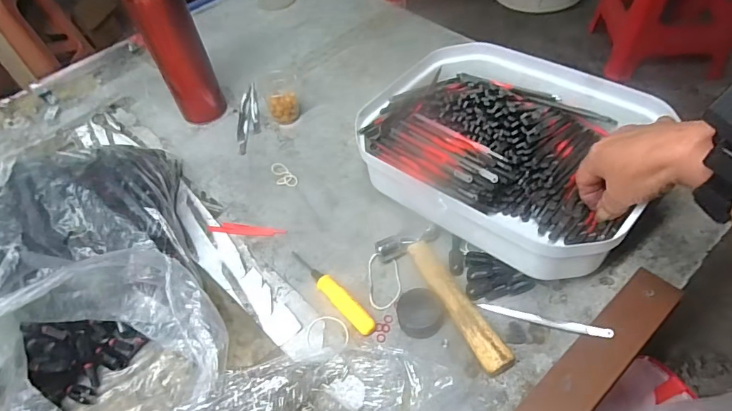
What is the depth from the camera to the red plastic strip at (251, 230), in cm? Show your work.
Opposite edges: (208, 226), (282, 234)
True size across the view ≈ 7.8 cm
Size in the image = √((282 − 208)² + (234 − 226)²) = 74 px
Focal length ≈ 460 px
Distance from the camera = focal length × true size ÷ size in the image = 460 × 7.8 ÷ 74 = 48.5 cm
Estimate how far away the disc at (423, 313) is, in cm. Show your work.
Opposite edges: (420, 287), (420, 339)
True size across the view ≈ 4.4 cm
Size in the image = 339 − 287 = 52 px
Distance from the camera = focal length × true size ÷ size in the image = 460 × 4.4 ÷ 52 = 38.9 cm
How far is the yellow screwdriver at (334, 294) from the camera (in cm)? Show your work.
Opposite edges: (295, 252), (373, 332)
True size across the view ≈ 10.3 cm
Size in the image = √((373 − 295)² + (332 − 252)²) = 112 px
Distance from the camera = focal length × true size ÷ size in the image = 460 × 10.3 ÷ 112 = 42.3 cm
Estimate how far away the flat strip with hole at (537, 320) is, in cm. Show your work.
Opposite edges: (479, 308), (614, 336)
True size across the view ≈ 11.4 cm
Size in the image = √((614 − 479)² + (336 − 308)²) = 138 px
Distance from the camera = focal length × true size ÷ size in the image = 460 × 11.4 ÷ 138 = 38.0 cm
